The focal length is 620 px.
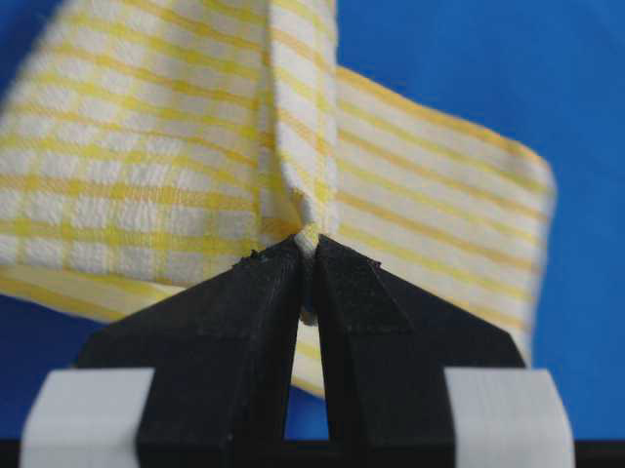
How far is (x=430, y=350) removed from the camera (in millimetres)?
84

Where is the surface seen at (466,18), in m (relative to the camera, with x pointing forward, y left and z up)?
(0.307, -0.082, 0.105)

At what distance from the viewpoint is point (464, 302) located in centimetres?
25.0

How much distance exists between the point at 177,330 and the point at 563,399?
0.210 meters

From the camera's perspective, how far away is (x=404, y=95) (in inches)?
11.01

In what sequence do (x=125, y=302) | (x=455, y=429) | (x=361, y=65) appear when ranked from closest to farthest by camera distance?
(x=455, y=429) < (x=125, y=302) < (x=361, y=65)

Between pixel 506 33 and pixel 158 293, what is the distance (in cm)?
21.7

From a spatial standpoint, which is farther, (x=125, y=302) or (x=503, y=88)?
(x=503, y=88)

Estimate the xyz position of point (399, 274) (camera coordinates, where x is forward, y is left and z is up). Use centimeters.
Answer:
(24.6, -3.9, -1.8)

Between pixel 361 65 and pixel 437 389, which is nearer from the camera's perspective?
pixel 437 389

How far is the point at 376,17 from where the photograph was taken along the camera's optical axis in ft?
0.957

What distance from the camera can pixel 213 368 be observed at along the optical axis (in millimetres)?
79

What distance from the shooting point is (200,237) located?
0.186 m

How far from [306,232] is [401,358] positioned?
62 millimetres

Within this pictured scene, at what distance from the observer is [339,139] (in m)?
0.257

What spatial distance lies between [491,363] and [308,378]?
14.8 centimetres

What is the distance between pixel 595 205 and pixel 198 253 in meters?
0.199

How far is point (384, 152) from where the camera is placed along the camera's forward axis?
262 millimetres

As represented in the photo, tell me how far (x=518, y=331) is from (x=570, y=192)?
0.259 feet

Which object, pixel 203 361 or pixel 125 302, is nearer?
pixel 203 361

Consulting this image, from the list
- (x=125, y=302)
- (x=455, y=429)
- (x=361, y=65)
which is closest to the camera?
(x=455, y=429)

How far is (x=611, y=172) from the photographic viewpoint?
0.982ft

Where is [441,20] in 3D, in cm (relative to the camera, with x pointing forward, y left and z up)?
(30.2, -6.8, 10.2)
